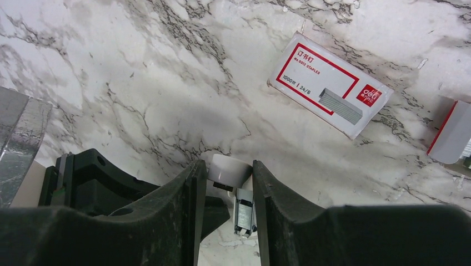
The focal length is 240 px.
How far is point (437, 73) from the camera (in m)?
0.14
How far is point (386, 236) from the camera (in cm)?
3.1
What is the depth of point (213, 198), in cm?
21.1
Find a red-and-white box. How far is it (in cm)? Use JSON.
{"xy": [319, 80], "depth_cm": 14.9}
